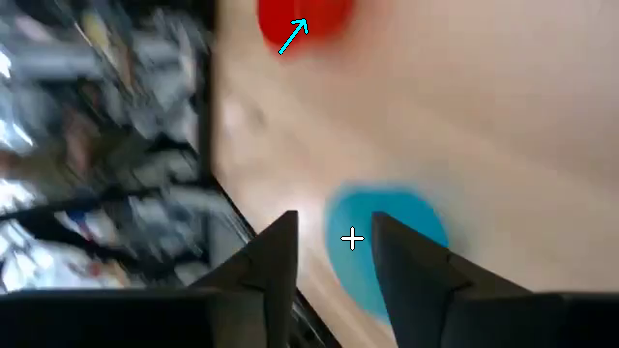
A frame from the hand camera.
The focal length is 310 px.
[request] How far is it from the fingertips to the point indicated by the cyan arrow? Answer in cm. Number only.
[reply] 29.8
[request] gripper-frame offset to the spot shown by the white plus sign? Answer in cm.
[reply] 3.1 to the right, 11.0 down, 17.0 forward
